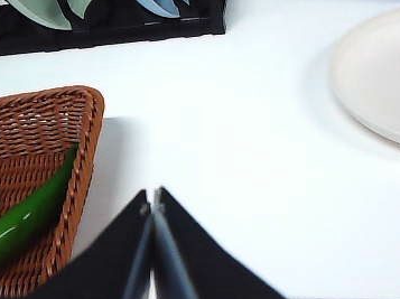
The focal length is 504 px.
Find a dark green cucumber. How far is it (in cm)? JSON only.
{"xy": [11, 230], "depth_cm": 38.1}
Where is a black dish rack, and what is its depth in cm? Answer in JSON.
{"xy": [71, 16], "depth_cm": 63.2}
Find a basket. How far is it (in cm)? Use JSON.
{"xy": [0, 133], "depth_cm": 48.9}
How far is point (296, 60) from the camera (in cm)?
52.7
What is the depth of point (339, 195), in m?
0.386
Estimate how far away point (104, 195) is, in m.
0.445
